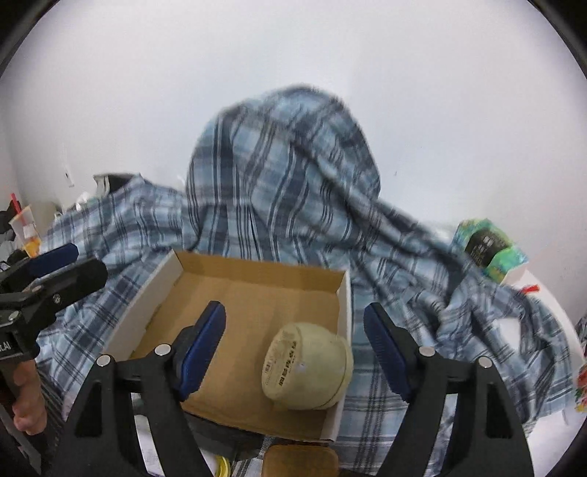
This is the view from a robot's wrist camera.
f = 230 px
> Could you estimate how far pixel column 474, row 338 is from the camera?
0.179 meters.
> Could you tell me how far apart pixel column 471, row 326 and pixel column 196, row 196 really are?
0.386 meters.
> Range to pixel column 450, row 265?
0.219 meters.
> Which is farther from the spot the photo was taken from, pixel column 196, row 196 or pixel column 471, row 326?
Pixel column 196, row 196.
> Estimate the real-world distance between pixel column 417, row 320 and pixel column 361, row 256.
0.115 meters.
